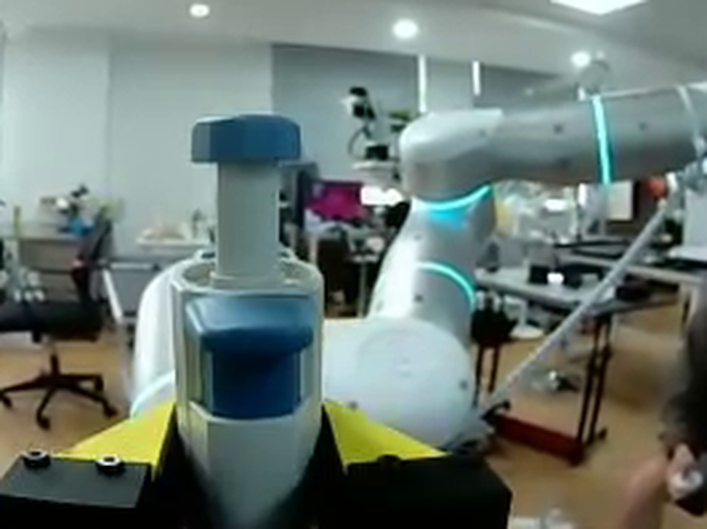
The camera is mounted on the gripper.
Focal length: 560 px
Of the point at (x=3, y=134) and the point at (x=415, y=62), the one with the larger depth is the point at (x=415, y=62).
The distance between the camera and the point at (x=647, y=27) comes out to 4.49 m.
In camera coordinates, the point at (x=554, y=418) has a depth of 2.83 m.
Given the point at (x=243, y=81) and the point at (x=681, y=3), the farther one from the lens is the point at (x=243, y=81).
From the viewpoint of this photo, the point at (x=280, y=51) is 5.15 m away.
